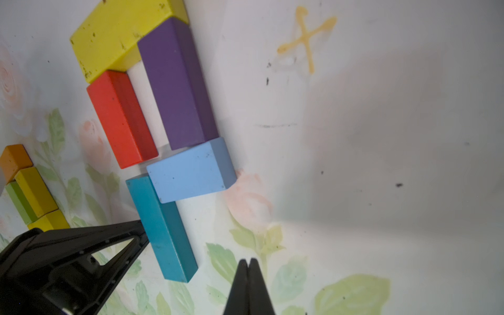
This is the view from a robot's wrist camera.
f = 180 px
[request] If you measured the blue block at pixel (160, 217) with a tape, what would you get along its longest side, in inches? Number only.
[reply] 3.5
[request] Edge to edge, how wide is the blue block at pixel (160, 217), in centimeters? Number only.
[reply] 3.1
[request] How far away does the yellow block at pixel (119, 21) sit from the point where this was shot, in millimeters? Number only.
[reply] 101
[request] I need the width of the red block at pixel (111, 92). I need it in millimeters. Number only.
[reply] 32
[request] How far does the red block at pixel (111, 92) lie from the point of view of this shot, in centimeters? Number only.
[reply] 12.0
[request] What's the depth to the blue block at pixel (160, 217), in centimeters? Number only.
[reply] 13.6
